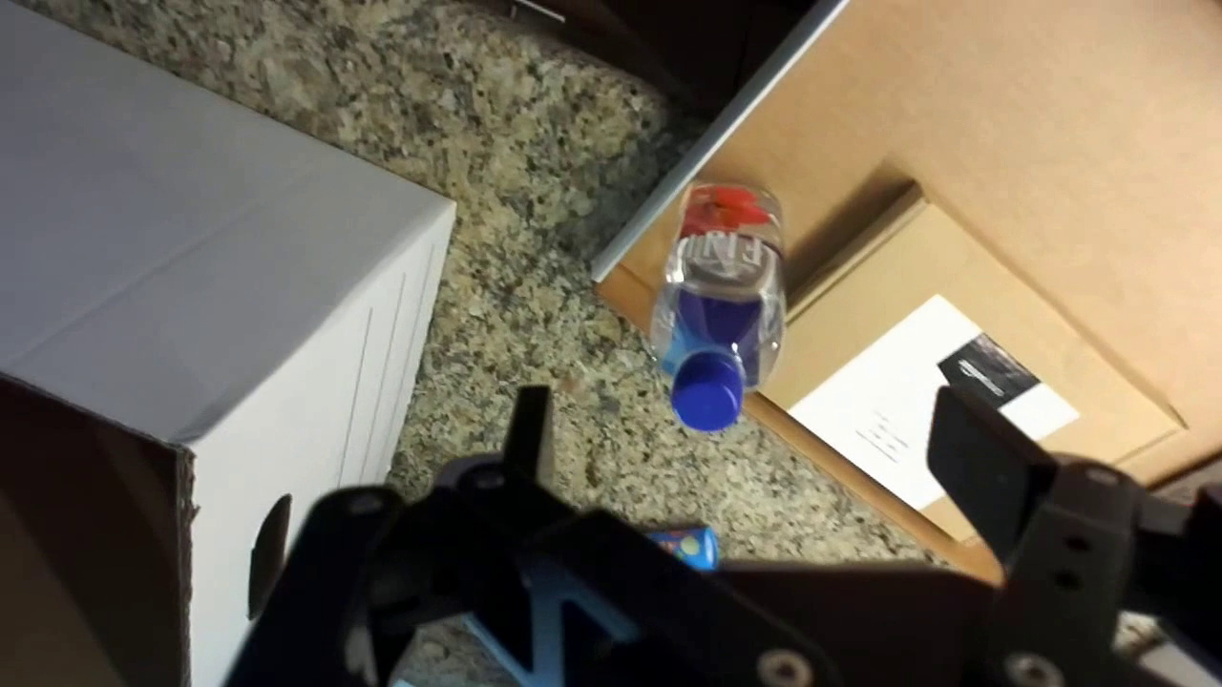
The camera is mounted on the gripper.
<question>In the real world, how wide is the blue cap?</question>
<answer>Roughly 2.9 centimetres</answer>
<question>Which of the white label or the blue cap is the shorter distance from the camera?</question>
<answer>The blue cap</answer>
